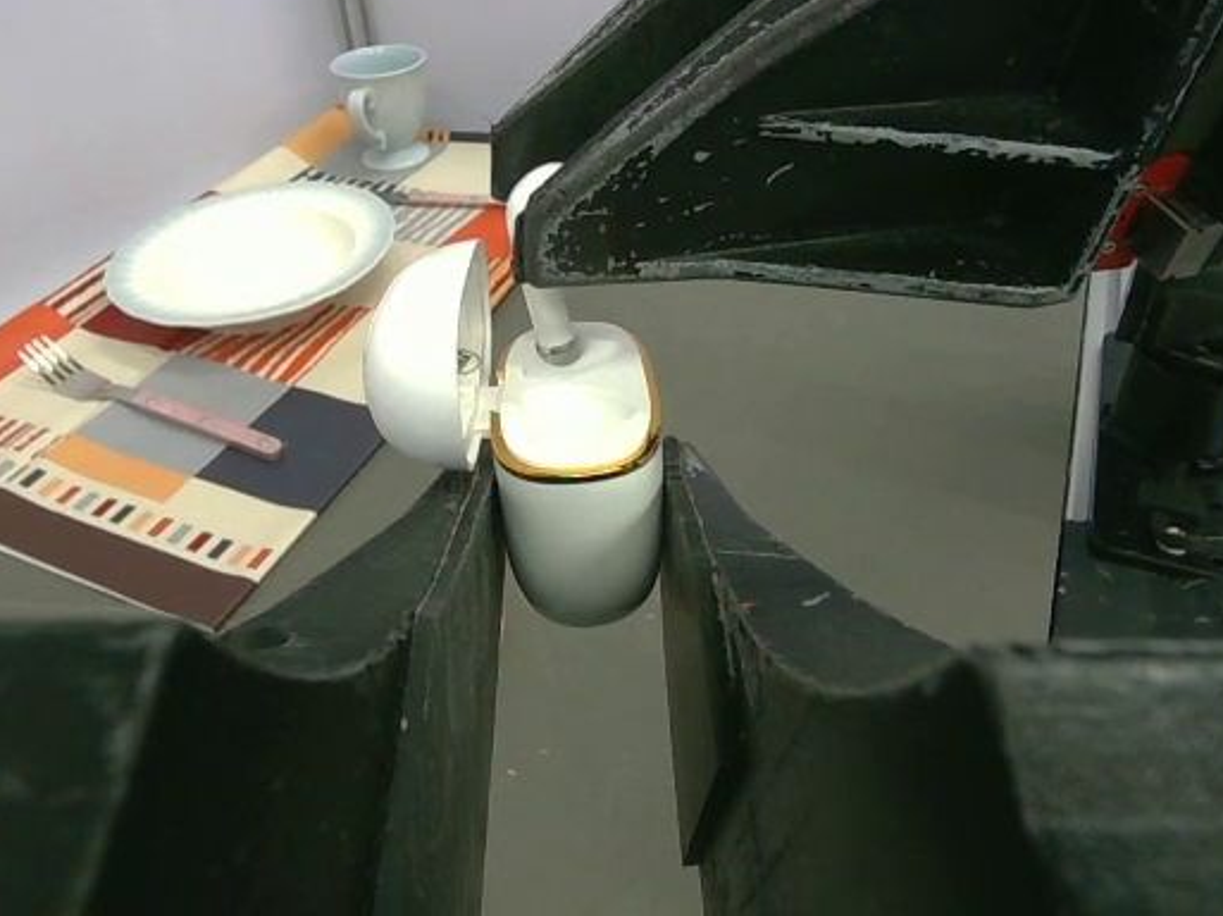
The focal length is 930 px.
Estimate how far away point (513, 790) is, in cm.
37.6
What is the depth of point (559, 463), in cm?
11.4
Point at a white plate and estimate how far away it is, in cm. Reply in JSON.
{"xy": [244, 258], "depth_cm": 71.3}
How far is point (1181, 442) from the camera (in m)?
0.469
